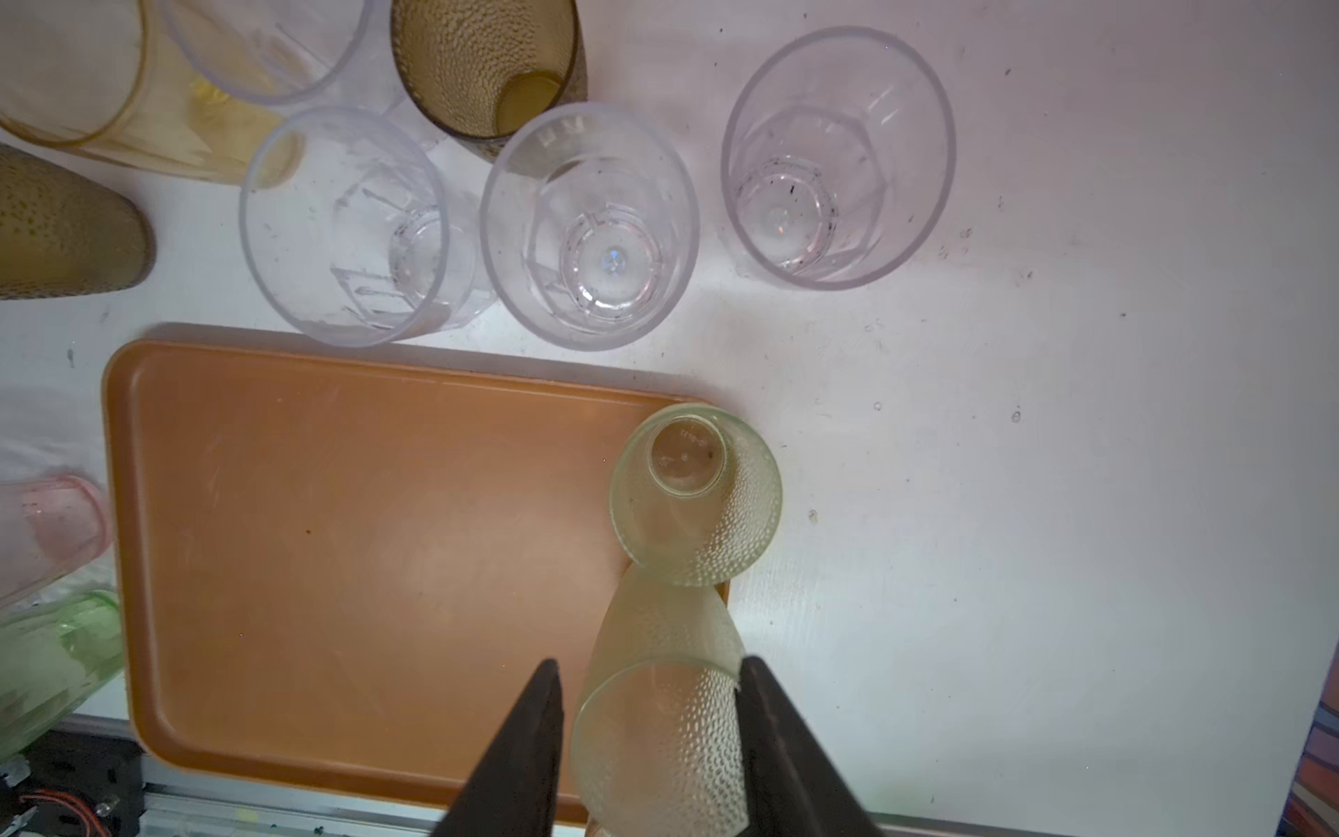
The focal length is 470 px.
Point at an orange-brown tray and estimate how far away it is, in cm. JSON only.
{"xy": [369, 550], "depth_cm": 29.3}
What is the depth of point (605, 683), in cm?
17.2
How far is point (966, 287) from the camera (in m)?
0.257
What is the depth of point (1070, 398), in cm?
26.2
